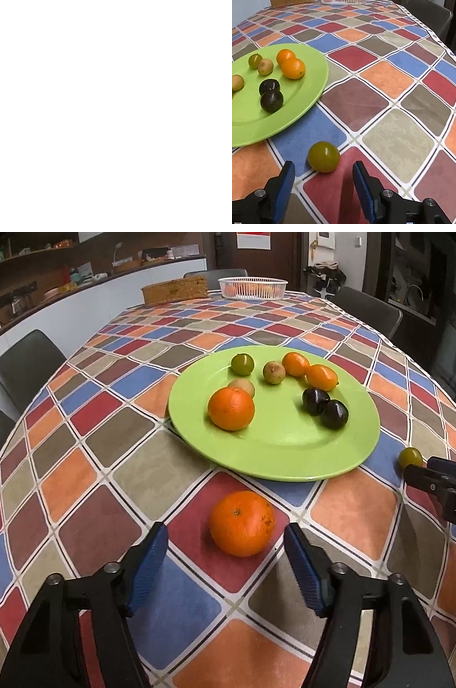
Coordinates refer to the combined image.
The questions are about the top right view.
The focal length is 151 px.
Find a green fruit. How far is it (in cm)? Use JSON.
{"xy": [323, 156], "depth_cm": 12.4}
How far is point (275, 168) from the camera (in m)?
0.142
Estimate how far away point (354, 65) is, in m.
0.227
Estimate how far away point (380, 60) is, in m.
0.232
